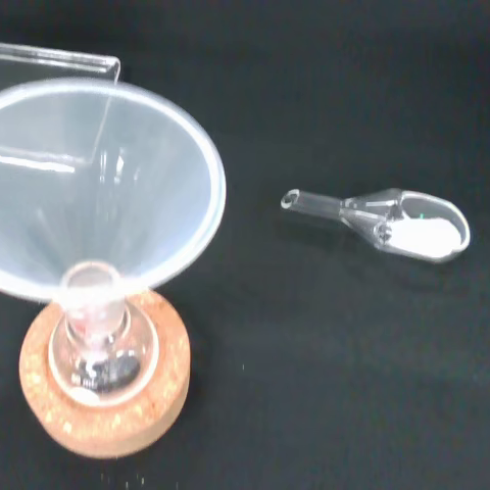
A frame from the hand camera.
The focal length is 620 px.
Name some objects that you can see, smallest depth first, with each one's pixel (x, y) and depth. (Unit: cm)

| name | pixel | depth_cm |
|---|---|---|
| round-bottom glass flask | [104, 349] | 26.7 |
| white powder | [432, 238] | 36.1 |
| glass weighing funnel | [413, 225] | 36.1 |

